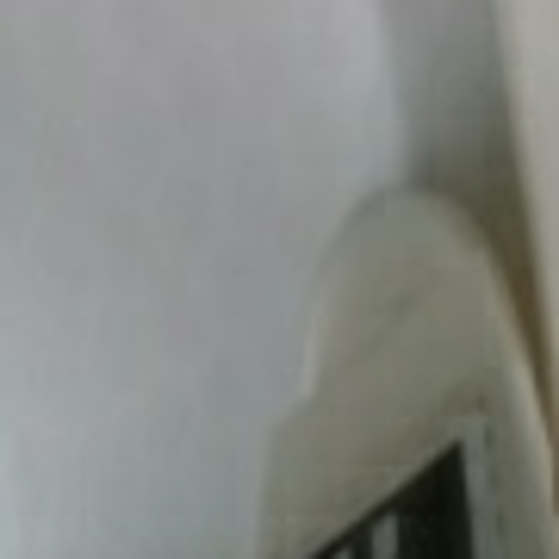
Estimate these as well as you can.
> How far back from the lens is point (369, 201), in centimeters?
Approx. 14.5cm.
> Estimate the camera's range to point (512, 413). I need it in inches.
Approx. 3.8in.
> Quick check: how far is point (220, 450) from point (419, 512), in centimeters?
Approx. 6.5cm.
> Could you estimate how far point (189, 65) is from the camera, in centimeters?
Approx. 14.3cm.
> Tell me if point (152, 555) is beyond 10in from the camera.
No.
